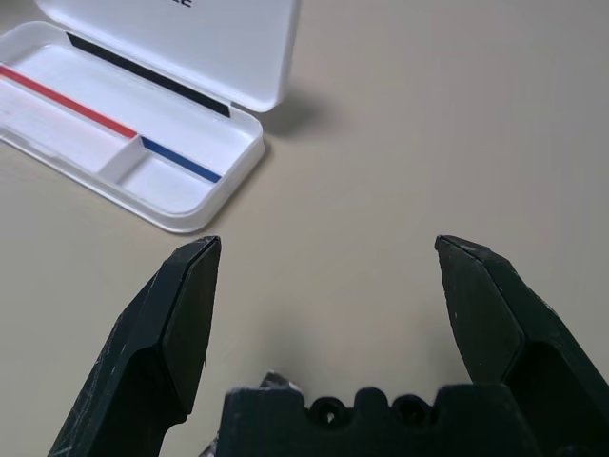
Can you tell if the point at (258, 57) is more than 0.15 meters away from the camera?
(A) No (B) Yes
(B) Yes
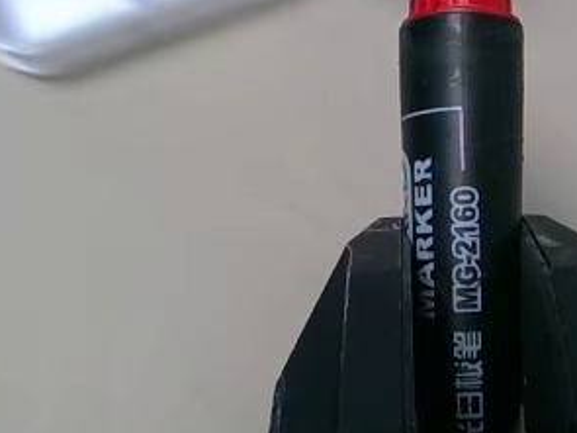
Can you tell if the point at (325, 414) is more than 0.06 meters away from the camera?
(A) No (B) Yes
(B) Yes
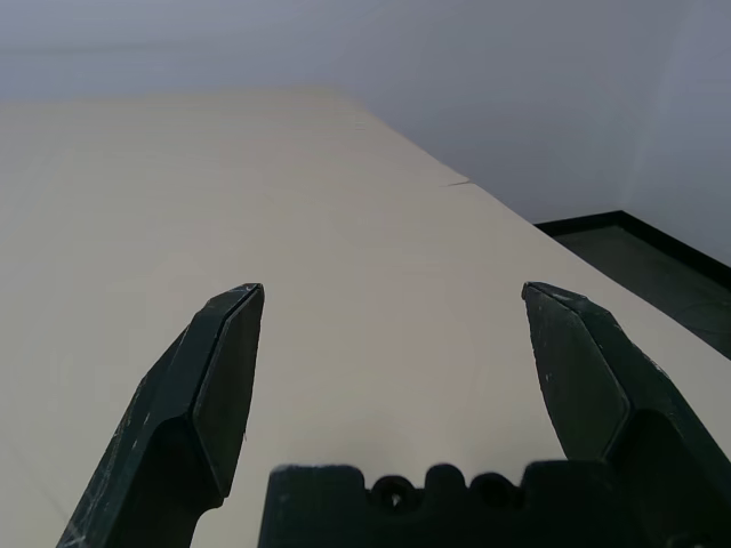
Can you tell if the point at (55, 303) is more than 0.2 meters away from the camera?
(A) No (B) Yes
(B) Yes
